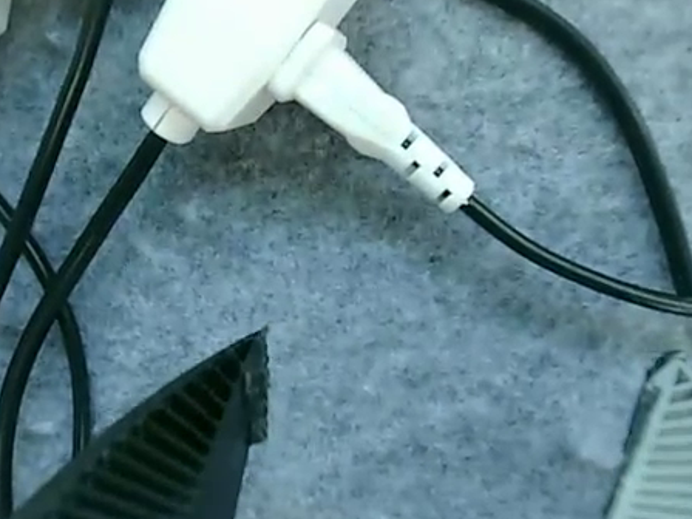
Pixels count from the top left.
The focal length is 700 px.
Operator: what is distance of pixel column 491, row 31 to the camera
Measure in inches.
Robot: 5.3 in.
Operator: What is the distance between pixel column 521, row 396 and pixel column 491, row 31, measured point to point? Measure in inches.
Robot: 2.8 in.
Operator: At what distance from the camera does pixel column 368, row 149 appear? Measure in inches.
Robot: 4.6 in.
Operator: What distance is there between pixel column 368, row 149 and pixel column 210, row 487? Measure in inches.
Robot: 2.3 in.
